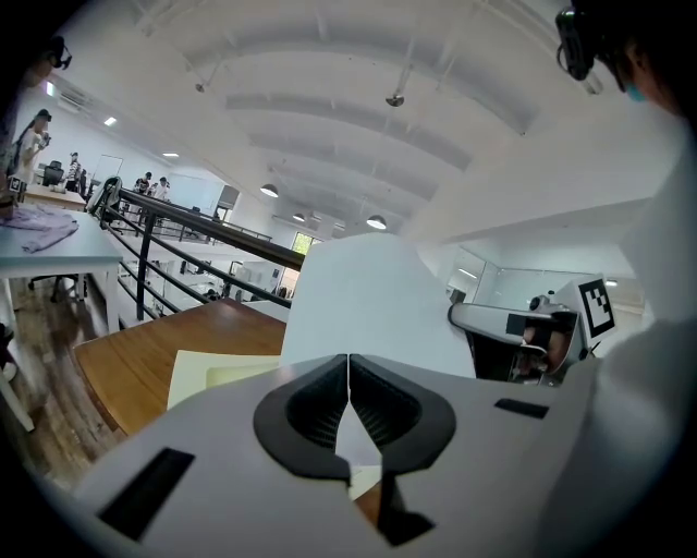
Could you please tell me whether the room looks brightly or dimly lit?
The room looks brightly lit.
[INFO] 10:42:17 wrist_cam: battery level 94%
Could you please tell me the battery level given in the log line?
It is 94%.
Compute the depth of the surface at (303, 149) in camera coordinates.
338.4 cm.
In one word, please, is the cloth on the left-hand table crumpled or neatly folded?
Crumpled
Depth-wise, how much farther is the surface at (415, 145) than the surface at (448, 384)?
238.7 cm.
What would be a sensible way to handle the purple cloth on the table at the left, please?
Pinch it gently and lift slowly.
